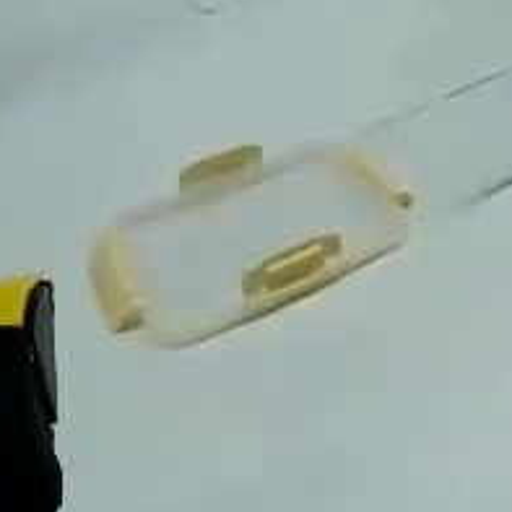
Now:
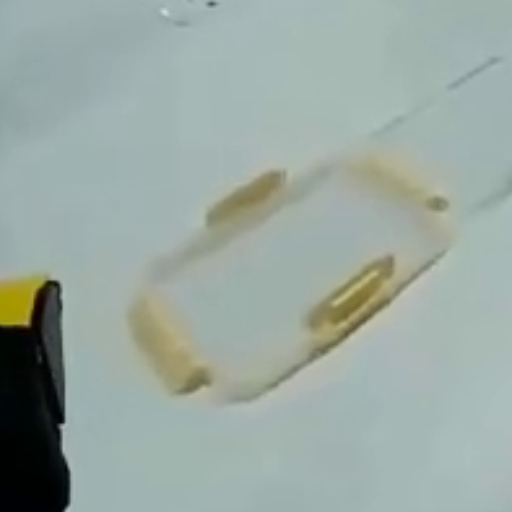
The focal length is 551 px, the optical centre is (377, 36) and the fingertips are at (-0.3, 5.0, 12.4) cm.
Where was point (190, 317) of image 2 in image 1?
[148, 268]
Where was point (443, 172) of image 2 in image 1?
[416, 172]
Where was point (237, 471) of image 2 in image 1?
[151, 409]
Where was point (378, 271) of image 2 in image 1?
[320, 246]
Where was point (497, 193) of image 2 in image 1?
[470, 197]
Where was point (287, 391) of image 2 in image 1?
[221, 343]
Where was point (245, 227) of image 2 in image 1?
[217, 195]
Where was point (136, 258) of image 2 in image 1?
[108, 206]
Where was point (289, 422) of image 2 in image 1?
[219, 371]
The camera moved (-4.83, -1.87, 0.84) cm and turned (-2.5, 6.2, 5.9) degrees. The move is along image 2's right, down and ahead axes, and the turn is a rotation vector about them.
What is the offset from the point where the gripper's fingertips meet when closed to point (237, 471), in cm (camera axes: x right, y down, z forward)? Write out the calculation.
In image 1: (151, 409)
Lens distortion: too large to triangulate
Estimated depth ≈ 19.3 cm
Right of the camera ≈ -6.6 cm
Down from the camera ≈ 20.5 cm
From the fingertips = (right, down, depth) - fingertips = (-6.6, 20.5, 19.3) - (-0.3, 5.0, 12.4) = (-6.3, 15.5, 6.9) cm
Is that point where the fingertips would close? no
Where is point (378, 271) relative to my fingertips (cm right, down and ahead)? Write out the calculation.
In image 1: (320, 246)
Lens distortion: large, but it mostly cancels out here
Corrected for the turn = (320, 246) rotated by (2.5, -6.2, -5.9) degrees = (281, 230)
Parallax in x = 281 - 378 = -97 px
Pixels from centre = 281 - 377 = -96 px
Depth = (focal length * move right - pixels from centre * move ahead) / parallax = (551 * (-4.83) - (-96) * 0.84) / (-97) = (-2661.33 - (-80.64)) / (-97) = -2580.69 / (-97) = 26.6 cm
Right of the camera ≈ 0.0 cm
Down from the camera ≈ 12.1 cm
From the fingertips = (right, down, depth) - fingertips = (0.0, 12.1, 26.6) - (-0.3, 5.0, 12.4) = (0.3, 7.1, 14.2) cm
Is that point where the fingertips would close? no
